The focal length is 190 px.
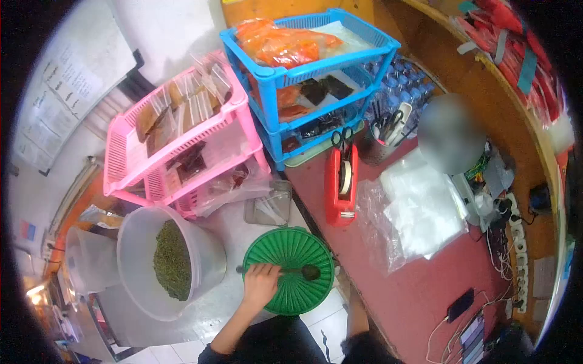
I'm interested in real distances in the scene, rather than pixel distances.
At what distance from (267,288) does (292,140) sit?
0.39 metres

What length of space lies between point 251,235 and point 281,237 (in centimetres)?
8.4

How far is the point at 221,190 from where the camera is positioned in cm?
43.5

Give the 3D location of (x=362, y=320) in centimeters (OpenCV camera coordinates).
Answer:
(19.0, 36.2, 40.8)

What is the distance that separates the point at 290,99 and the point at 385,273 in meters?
0.51

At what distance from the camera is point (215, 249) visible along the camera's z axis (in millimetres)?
495

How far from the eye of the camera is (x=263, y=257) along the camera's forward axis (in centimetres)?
48.7

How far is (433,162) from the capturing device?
1.631ft

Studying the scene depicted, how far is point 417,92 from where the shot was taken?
465 millimetres

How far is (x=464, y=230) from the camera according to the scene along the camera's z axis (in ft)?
1.40

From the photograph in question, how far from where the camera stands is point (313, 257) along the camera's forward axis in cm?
47.8

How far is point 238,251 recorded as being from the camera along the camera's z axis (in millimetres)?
494

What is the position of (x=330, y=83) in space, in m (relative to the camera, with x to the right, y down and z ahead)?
(0.091, -0.276, 0.416)

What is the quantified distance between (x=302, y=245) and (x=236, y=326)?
0.27 m

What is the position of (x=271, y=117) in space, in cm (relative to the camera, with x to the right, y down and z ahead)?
(-4.1, -12.4, 29.7)

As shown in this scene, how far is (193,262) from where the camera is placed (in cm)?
27.3
